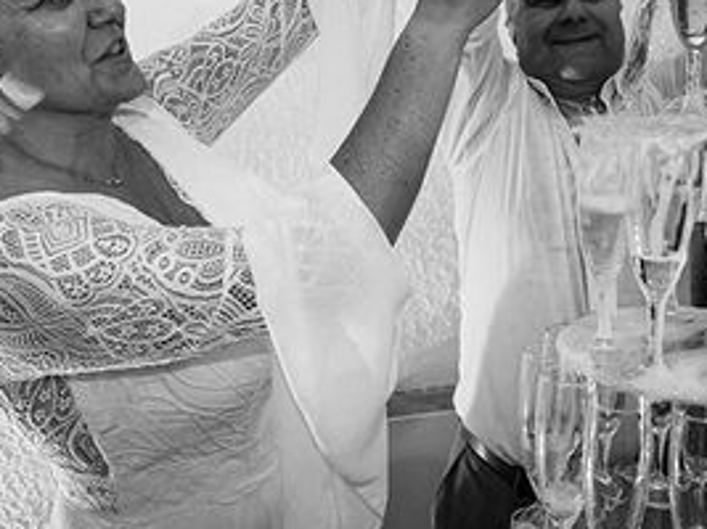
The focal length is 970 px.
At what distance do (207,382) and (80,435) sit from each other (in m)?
0.16

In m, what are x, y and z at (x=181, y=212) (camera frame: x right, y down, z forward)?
(-0.23, -0.07, 1.37)

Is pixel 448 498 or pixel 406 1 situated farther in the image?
pixel 406 1

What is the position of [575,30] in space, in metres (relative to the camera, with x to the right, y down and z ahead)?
(0.41, -0.43, 1.71)

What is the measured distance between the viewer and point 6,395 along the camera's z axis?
49.0 inches

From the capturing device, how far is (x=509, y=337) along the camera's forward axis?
1.67 metres

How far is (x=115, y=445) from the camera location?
1.27 meters

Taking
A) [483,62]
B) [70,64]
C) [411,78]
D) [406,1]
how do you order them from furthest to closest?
1. [406,1]
2. [483,62]
3. [70,64]
4. [411,78]

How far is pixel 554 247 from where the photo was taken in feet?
5.43

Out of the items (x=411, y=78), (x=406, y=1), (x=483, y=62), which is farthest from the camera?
(x=406, y=1)

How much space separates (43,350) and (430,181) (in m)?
1.78

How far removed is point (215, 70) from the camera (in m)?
1.47

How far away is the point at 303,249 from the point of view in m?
0.94

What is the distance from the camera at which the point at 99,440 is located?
4.16 feet

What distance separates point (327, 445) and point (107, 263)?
0.30 meters

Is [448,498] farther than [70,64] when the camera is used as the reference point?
Yes

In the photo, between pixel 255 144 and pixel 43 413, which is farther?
pixel 255 144

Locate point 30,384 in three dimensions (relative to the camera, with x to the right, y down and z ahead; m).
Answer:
(-0.37, 0.14, 1.23)

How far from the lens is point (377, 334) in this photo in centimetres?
100

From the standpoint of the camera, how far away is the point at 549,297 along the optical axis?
5.42ft

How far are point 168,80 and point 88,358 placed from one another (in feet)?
1.73

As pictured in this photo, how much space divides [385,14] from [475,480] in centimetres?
88

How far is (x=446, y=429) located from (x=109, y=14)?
5.81 feet
